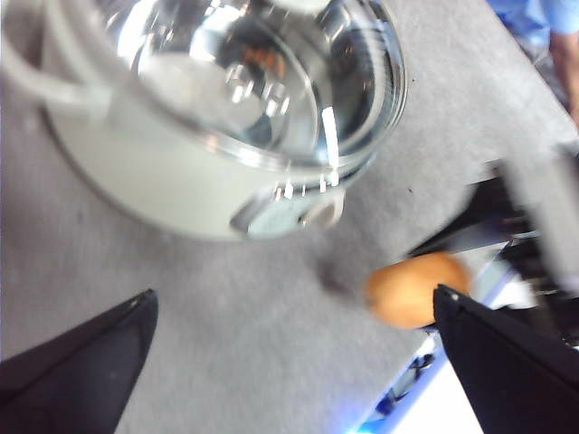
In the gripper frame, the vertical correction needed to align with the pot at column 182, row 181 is 0.7 centimeters up.
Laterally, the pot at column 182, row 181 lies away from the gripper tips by 6.7 centimeters left.
